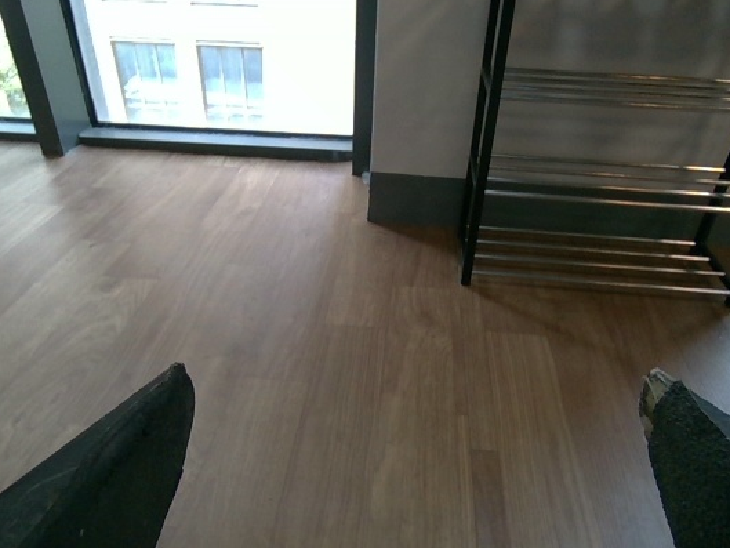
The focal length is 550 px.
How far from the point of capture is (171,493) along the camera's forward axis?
9.1 centimetres

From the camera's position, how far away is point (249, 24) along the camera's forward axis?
1596mm

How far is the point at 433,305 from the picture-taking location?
37.26 inches

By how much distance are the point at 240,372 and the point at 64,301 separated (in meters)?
0.371

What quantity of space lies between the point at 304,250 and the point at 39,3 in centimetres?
107.2

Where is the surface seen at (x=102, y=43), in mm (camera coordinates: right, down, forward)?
(-795, -699, 1646)

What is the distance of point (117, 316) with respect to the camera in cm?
89.8

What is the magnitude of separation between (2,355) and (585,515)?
82.9cm

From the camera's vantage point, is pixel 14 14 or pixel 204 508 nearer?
pixel 204 508

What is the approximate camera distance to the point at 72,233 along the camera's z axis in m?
1.130

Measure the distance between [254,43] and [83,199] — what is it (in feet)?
2.313

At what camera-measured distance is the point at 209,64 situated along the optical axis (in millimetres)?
1667

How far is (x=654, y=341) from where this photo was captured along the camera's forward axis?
34.59 inches

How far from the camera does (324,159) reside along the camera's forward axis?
154.0 cm

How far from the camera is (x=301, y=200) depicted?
128.0cm

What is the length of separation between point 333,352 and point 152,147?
1.050 metres

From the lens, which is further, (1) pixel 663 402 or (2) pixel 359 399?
(2) pixel 359 399

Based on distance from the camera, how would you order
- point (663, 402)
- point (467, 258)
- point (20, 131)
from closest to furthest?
point (663, 402) < point (467, 258) < point (20, 131)

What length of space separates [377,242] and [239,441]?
1.788 feet

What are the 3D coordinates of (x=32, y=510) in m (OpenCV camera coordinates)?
(-0.039, 0.028, 0.064)

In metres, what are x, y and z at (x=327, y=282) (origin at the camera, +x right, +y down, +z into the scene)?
(-0.067, 0.015, 1.000)

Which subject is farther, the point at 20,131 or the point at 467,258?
the point at 20,131

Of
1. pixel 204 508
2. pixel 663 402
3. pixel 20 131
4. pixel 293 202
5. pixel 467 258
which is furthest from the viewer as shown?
pixel 20 131
